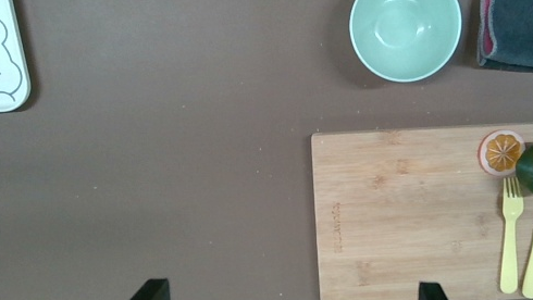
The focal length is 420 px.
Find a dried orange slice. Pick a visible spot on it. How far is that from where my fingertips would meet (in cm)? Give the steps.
Where the fingertips would meet: at (298, 291), depth ~ 16.4 cm
Dried orange slice: at (503, 147), depth ~ 51.0 cm
Forward = object depth - fingertip depth = 51.0 - 16.4 = 34.6 cm
Right of the fingertips ~ 22.6 cm
Down from the fingertips ~ -4.9 cm
Total distance = sqrt(forward**2 + right**2 + down**2) = sqrt(34.6**2 + 22.6**2 + (-4.9)**2) = 41.6 cm
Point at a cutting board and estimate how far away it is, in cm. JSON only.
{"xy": [408, 207], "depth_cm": 52.9}
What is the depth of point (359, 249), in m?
0.541
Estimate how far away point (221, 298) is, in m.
0.567
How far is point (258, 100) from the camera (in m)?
0.515
